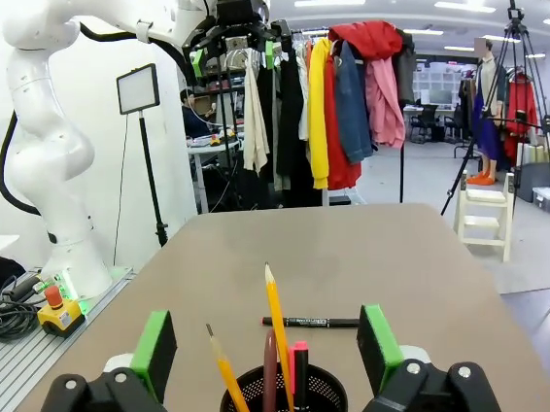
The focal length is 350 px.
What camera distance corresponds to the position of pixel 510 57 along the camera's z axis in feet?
13.850

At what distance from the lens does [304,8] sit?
502.2 cm

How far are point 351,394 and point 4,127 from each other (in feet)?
8.322

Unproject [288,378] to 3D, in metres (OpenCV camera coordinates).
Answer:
(0.010, 0.121, 0.227)

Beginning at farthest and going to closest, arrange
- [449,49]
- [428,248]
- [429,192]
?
[449,49] → [429,192] → [428,248]

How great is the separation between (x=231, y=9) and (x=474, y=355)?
0.549m

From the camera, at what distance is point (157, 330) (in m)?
0.119

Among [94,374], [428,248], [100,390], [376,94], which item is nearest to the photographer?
[100,390]

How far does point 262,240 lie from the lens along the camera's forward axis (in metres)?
0.710

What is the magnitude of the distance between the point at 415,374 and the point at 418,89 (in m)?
6.170

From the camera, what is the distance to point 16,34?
20.84 inches

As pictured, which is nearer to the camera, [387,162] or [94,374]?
[94,374]

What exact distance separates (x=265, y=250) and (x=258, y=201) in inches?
98.08

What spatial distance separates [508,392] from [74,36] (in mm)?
1028

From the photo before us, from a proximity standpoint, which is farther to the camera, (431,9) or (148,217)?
(431,9)

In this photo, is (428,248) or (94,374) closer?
(94,374)

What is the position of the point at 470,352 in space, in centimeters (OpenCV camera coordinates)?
(22.8, 16.5, 33.7)

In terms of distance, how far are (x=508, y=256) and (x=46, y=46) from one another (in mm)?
2897

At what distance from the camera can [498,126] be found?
374.1cm

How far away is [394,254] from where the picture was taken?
0.597m

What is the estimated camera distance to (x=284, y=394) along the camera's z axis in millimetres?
232

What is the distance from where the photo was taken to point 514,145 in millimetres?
3560

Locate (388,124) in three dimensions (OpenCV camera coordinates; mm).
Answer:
(626, -449, 1845)
